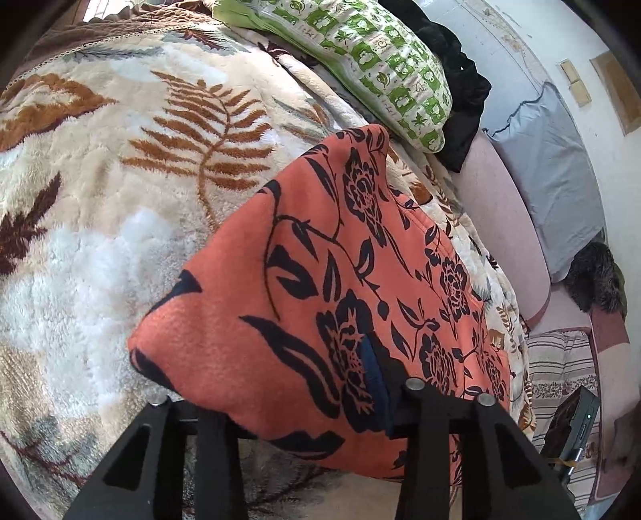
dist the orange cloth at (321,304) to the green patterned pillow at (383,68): 0.39 m
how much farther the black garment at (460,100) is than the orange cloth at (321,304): 0.30 m
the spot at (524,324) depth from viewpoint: 0.63 m
